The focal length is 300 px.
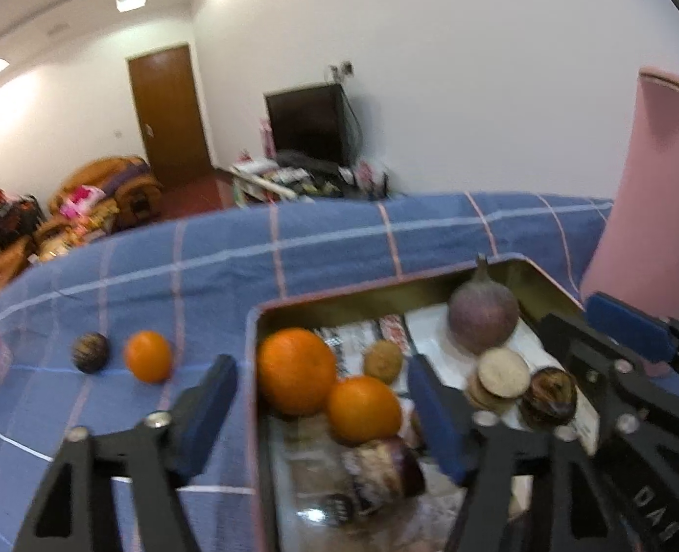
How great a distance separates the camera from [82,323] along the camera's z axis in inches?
8.40

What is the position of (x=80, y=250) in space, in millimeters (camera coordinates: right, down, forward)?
(-293, -31, 245)

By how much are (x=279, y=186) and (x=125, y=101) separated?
318.3 cm

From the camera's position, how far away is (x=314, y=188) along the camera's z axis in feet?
4.656

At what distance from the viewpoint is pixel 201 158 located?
3.720 meters

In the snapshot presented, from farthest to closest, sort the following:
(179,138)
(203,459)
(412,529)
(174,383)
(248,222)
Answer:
(179,138)
(248,222)
(174,383)
(412,529)
(203,459)

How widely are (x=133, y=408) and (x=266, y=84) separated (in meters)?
2.432

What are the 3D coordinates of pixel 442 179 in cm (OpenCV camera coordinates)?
(43.5, -40.2, 116.0)

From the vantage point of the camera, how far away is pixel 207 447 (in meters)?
0.074

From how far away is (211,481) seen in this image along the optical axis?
12.3cm

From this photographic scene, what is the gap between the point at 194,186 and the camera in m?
3.599

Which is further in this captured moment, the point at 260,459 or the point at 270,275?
the point at 270,275

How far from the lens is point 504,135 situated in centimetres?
84.6

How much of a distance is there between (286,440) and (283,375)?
4.2 cm

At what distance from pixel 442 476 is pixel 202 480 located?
0.417 feet

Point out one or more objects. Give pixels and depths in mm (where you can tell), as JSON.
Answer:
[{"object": "dark round fruit", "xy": [550, 396], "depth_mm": 125}, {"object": "purple fig-like fruit", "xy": [481, 315], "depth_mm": 162}, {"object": "tall pink jug", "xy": [663, 222]}, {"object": "metal tray", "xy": [379, 291], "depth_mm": 190}]

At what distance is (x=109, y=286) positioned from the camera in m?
0.222

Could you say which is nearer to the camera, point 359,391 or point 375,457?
point 375,457
